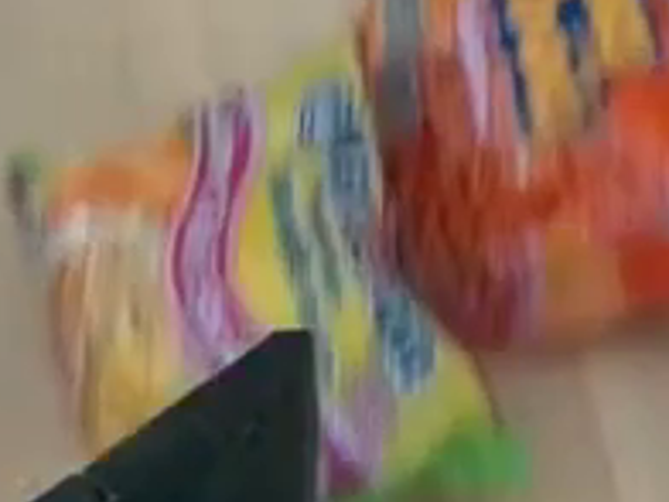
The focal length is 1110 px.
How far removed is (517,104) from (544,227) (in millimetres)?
39

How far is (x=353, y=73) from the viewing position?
307 millimetres

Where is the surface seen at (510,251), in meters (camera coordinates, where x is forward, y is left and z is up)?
(0.289, -0.047, 0.000)

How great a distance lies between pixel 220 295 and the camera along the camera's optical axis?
0.935 feet

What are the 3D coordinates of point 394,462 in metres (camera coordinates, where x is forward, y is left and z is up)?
(0.265, -0.015, -0.050)

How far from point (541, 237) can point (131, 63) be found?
0.163 meters

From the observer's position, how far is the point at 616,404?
30.2 cm

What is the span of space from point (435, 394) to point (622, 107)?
0.301ft

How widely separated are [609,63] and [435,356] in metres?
0.096

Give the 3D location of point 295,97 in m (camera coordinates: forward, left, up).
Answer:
(0.312, 0.010, 0.043)

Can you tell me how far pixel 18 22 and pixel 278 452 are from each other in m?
0.334

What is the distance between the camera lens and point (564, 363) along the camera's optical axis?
1.016ft

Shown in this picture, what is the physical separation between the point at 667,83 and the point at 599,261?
0.165ft

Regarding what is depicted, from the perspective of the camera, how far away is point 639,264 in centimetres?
28.5

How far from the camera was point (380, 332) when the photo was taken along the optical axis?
26.6 centimetres

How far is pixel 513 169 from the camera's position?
295 mm

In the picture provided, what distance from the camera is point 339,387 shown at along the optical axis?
264mm

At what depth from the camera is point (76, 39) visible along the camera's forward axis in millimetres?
385
